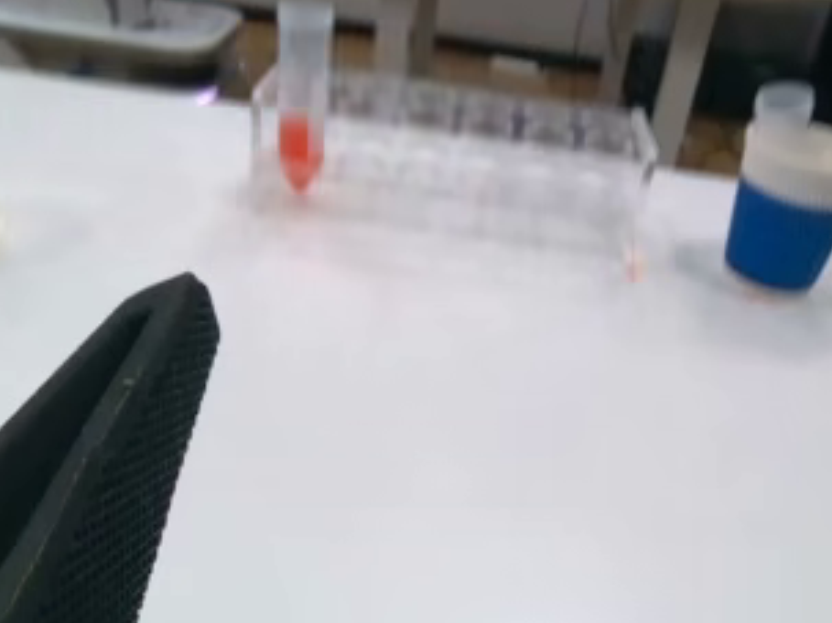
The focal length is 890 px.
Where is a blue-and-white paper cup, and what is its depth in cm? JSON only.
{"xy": [814, 168], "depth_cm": 50.0}
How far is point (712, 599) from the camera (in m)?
0.34
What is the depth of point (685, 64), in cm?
181.7
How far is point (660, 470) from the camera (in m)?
0.40
